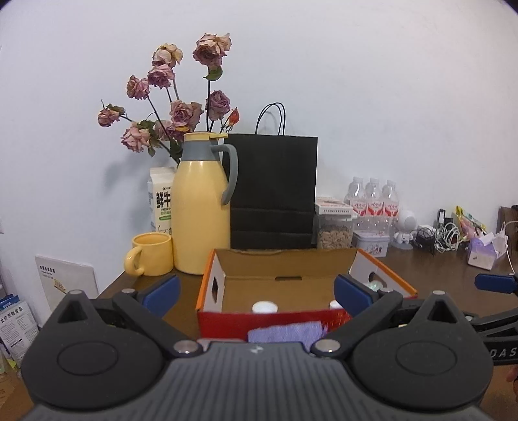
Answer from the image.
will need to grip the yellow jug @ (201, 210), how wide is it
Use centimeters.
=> 13.3 centimeters
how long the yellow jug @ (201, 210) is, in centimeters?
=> 31.6 centimeters
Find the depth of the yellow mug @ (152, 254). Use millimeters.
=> 492 millimeters
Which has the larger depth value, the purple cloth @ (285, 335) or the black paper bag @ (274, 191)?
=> the black paper bag
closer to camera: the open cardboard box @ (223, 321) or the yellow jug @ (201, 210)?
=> the open cardboard box
